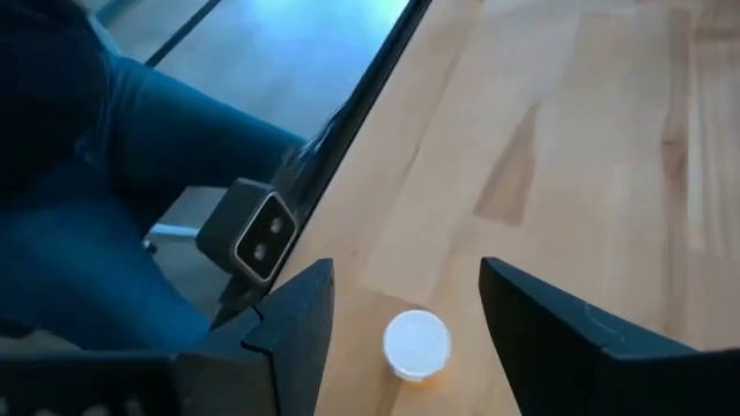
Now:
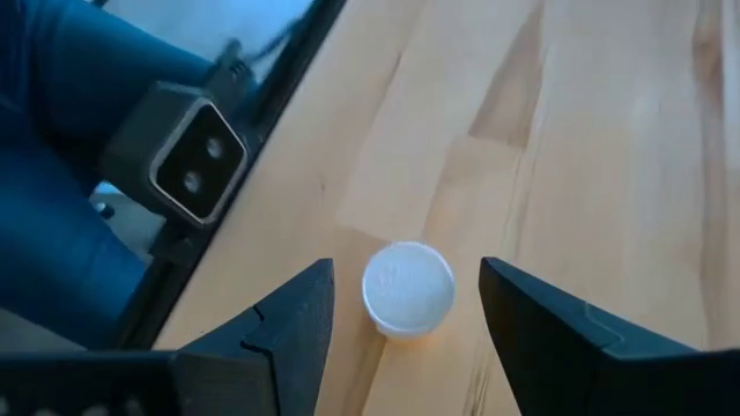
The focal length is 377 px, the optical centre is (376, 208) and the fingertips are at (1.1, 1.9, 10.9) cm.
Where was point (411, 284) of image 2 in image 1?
[419, 340]
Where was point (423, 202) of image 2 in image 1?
[433, 269]
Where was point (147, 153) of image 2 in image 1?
[233, 233]
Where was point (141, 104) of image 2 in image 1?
[228, 195]
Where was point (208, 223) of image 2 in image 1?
[266, 282]
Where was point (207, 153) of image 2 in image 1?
[270, 229]
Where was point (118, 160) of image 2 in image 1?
[212, 236]
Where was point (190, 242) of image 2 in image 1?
[250, 295]
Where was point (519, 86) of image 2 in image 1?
[516, 171]
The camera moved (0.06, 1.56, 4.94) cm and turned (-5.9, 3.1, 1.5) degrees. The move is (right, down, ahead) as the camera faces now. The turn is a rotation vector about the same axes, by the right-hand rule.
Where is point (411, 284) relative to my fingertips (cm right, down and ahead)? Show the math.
In image 1: (419, 340)
Lens distortion: small, but there's too little parallax to triangulate reliably
Depth by eye ≈ 12.4 cm
Right of the camera = (x - centre x) * depth / focal length = (411 - 376) * 12.4 / 377 = 1.2 cm
Down from the camera = (y - centre y) * depth / focal length = (284 - 208) * 12.4 / 377 = 2.5 cm
From the fingertips = (right, down, depth) - fingertips = (1.2, 2.5, 12.4) - (1.1, 1.9, 10.9) = (0.1, 0.6, 1.5) cm
Between the fingers? maybe
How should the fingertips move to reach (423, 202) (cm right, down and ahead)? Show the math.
In image 1: (433, 269)
Lens distortion: small
With the camera's turn undone = (433, 269) rotated by (5.9, -3.1, -1.5) degrees = (413, 228)
Disparity in y = 228 - 202 = 26 px
Pixels from centre = 228 - 208 = 20 px
Depth = (focal length * move down - pixels from centre * move ahead) / disparity = (377 * 1.56 - 20 * 4.94) / 26 = (588.12 - 98.8) / 26 = 489.32 / 26 = 18.8 cm
Right of the camera = (x - centre x) * depth / focal length = (423 - 376) * 18.8 / 377 = 2.3 cm
Down from the camera = (y - centre y) * depth / focal length = (202 - 208) * 18.8 / 377 = -0.3 cm
From the fingertips = (right, down, depth) - fingertips = (2.3, -0.3, 18.8) - (1.1, 1.9, 10.9) = (1.2, -2.2, 7.9) cm
Between the fingers? no
